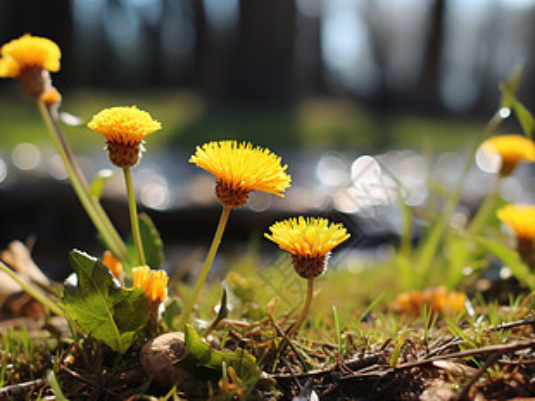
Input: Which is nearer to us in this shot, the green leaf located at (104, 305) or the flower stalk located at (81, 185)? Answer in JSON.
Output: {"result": "green leaf"}
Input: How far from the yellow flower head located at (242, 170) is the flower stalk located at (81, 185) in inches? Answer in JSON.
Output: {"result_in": 2.9}
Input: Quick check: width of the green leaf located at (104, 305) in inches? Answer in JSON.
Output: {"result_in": 0.7}
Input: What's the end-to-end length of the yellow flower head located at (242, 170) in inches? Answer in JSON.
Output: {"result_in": 1.0}
